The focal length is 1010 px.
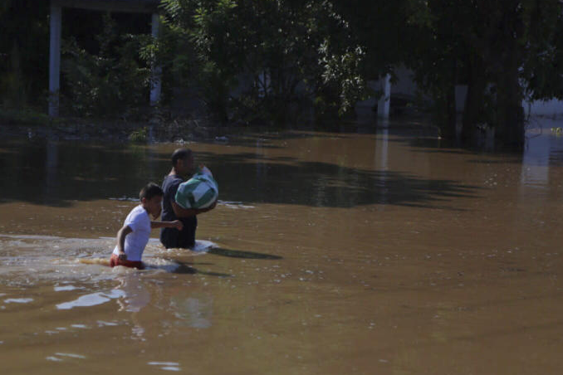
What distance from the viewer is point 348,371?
19.7 feet

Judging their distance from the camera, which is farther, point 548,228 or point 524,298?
point 548,228

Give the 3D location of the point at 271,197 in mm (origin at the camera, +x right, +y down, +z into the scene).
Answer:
(-148, 148, 14406)

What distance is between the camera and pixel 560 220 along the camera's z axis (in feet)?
43.0

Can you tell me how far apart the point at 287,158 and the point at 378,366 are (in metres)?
14.3

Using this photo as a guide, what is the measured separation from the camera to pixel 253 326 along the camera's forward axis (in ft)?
22.9

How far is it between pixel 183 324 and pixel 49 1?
95.6 ft

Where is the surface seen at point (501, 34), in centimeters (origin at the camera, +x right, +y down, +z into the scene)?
(534, -373, 2499)

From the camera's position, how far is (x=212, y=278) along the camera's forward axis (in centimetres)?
872

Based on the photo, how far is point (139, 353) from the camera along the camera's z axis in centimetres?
616

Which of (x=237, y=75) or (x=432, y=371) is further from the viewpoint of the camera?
(x=237, y=75)

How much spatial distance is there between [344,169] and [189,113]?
11.7 m

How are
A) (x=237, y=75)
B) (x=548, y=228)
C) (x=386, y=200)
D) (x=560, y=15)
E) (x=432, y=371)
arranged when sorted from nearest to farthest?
(x=432, y=371)
(x=548, y=228)
(x=386, y=200)
(x=560, y=15)
(x=237, y=75)

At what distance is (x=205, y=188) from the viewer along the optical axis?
973 centimetres

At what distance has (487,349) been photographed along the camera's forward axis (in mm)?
6636

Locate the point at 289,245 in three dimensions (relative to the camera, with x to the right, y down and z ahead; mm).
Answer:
(82, 610, 10532)

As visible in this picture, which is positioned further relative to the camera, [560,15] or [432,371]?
[560,15]

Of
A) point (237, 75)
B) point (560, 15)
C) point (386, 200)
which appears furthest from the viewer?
point (237, 75)

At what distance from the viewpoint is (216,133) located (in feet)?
84.4

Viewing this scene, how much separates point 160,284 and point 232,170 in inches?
374

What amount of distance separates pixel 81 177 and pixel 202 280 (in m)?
7.74

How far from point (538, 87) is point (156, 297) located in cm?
2011

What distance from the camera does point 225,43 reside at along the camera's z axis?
90.2 feet
